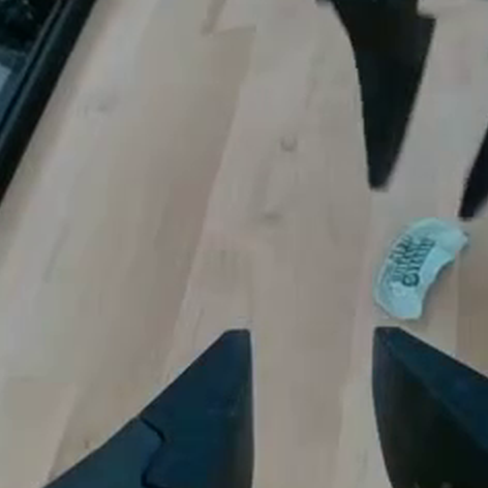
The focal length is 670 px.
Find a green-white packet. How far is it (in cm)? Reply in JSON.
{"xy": [418, 267], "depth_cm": 31.7}
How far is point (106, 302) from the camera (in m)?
0.373
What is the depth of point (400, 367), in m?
0.090
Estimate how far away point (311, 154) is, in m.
0.380
